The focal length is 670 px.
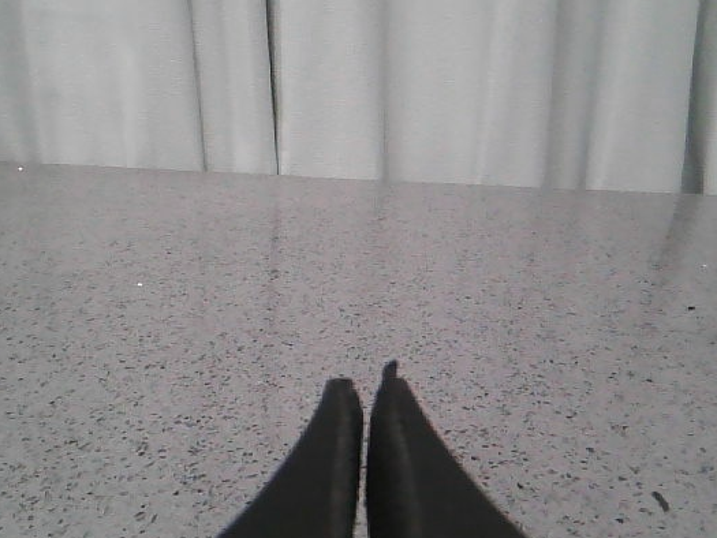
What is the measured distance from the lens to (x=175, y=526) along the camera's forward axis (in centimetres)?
23.6

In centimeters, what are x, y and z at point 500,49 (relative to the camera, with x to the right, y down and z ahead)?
(13.0, -20.0, 60.6)

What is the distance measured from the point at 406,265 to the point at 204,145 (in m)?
0.299

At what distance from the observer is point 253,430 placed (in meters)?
0.285

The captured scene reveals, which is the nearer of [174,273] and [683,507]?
[683,507]

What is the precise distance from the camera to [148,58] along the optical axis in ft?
2.055

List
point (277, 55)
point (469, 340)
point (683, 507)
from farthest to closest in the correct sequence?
point (277, 55) > point (469, 340) > point (683, 507)

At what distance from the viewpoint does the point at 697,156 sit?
66.9 cm

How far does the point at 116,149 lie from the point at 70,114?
56 millimetres

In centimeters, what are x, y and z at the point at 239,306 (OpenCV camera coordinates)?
(-6.9, 2.2, 39.1)

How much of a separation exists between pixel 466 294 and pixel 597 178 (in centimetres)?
31.6

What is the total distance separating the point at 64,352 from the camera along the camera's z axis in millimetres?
339

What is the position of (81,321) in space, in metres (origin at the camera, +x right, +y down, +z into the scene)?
(-0.149, 0.028, 0.369)

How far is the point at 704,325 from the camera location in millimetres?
390

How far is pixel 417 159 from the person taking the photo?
68.2 cm

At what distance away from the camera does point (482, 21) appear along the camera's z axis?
61.6cm

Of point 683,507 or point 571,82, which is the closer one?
point 683,507

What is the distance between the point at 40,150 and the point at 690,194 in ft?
2.116

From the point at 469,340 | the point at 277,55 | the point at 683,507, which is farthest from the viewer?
the point at 277,55

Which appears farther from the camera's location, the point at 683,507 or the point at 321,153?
the point at 321,153

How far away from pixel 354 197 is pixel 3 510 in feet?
1.342

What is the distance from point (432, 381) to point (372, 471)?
0.229 meters

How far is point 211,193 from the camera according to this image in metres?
0.598
